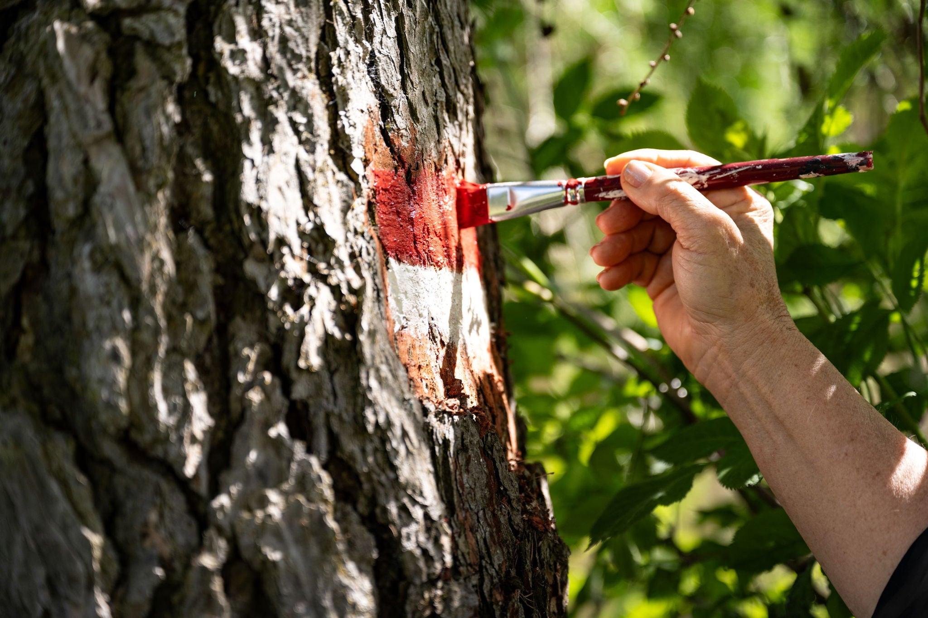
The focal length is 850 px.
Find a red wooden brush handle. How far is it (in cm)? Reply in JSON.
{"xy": [740, 174], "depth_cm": 47.4}
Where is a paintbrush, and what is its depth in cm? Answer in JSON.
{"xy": [610, 187], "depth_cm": 49.4}
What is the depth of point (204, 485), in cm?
32.3
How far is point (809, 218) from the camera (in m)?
0.554
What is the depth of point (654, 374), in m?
0.651
